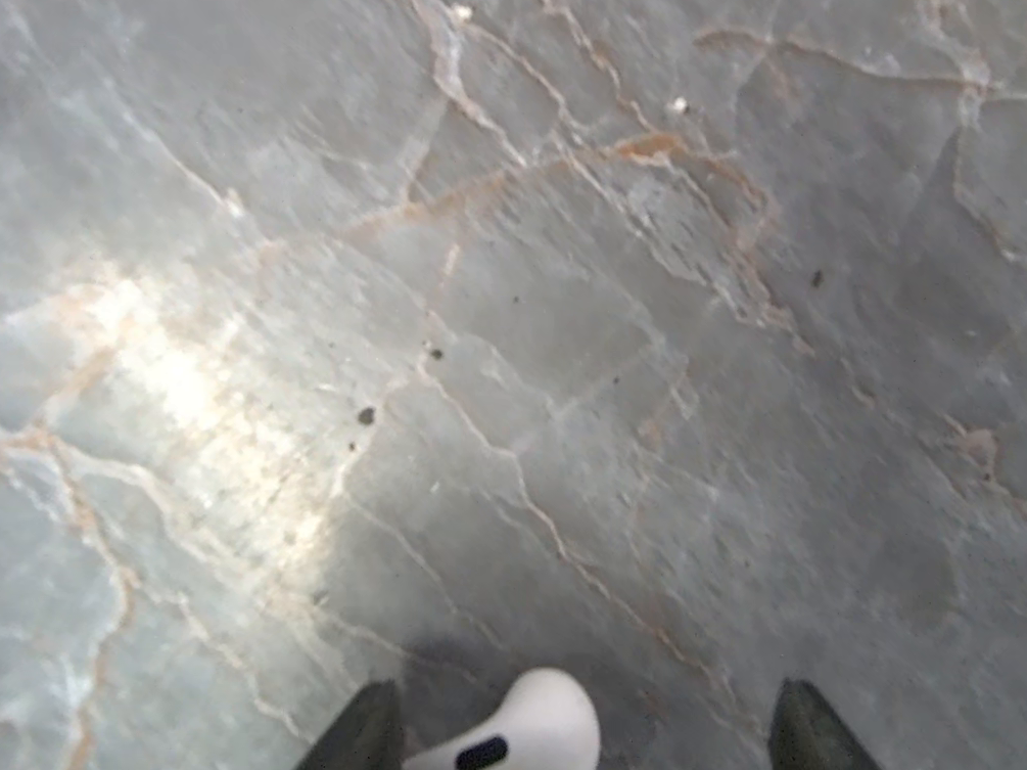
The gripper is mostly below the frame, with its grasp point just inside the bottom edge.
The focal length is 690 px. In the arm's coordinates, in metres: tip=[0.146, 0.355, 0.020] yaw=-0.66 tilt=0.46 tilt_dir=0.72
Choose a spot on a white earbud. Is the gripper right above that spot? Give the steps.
White earbud: pixel (538, 746)
Spot straight below the gripper: (578, 721)
Error right in the picture ≈ -0.006 m
Error up in the picture ≈ -0.002 m
Picture right, in the arm's axes = (cos(yaw), sin(yaw)) = (cos(-0.66), sin(-0.66)) = (0.790, -0.613)
Picture up, in the arm's axes = (-sin(yaw), cos(yaw)) = (0.613, 0.790)
Move = error right · picture right + error up · picture up = -0.006 · (0.790, -0.613) + (-0.002) · (0.613, 0.790) = (-0.006, 0.002) m
Target = tip + move = (0.146, 0.355) + (-0.006, 0.002) = (0.140, 0.357) m
Distance to move = √((-0.006)² + 0.002²) = 0.006 m
Lined up (within 0.02 m)? 0.006 < 0.02, so yes
